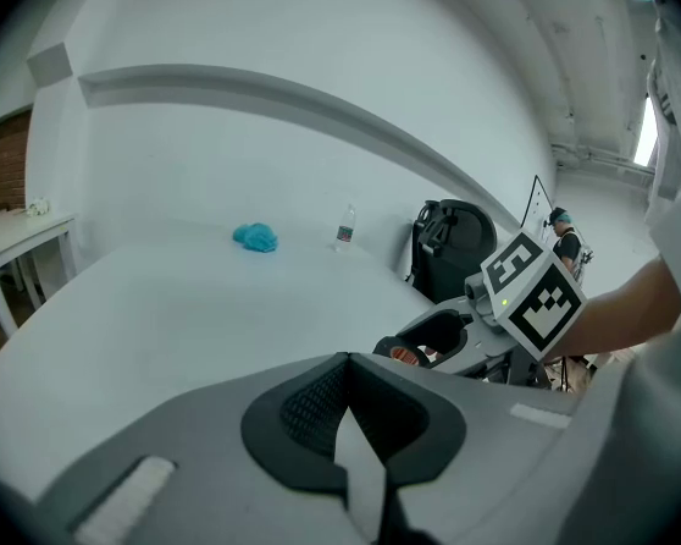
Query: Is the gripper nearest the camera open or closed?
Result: The gripper looks closed, with its jaw tips meeting.
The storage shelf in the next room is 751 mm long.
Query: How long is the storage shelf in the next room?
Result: 751 mm
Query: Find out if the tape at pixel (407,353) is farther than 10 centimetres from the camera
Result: Yes
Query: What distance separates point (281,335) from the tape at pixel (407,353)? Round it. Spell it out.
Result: Twenty-one centimetres
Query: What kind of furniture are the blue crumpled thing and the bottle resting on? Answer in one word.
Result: Table
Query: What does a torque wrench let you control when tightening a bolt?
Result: The amount of torque applied
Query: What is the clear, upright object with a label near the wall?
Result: It is a plastic bottle.
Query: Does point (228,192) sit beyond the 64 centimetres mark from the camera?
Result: Yes
